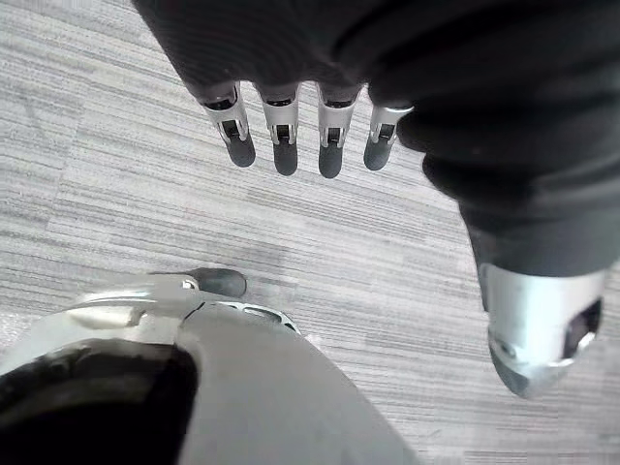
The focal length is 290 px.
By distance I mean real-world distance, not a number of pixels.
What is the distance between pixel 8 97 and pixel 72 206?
0.21 meters

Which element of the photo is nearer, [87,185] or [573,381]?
[87,185]

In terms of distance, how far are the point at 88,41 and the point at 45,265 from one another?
1.343 feet

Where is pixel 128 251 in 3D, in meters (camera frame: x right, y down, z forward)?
(-0.348, 0.019, 0.539)

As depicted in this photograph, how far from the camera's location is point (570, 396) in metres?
0.83

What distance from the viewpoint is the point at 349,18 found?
0.181 feet

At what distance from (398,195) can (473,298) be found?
1.088 ft

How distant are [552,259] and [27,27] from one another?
0.81 m

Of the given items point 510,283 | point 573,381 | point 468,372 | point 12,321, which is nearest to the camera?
point 510,283

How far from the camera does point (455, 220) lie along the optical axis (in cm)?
75.2

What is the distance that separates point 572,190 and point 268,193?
58.7 centimetres

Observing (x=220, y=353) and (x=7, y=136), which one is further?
(x=7, y=136)

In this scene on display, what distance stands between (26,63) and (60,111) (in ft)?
0.33

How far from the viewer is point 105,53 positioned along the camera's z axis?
53.9cm

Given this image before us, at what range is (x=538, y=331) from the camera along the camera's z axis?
0.263ft

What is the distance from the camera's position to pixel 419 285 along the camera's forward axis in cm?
71.4

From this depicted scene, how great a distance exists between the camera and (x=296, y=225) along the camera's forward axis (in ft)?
2.07

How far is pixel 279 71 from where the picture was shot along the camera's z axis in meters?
0.08

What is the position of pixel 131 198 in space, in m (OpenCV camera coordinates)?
(-0.345, -0.079, 0.543)

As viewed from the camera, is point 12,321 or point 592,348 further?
point 592,348

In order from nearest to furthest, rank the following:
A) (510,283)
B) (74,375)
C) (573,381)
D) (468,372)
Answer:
(510,283)
(74,375)
(468,372)
(573,381)

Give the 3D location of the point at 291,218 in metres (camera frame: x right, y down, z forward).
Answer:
(-0.060, -0.048, 0.628)

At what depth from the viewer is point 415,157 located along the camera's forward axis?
72.4 cm
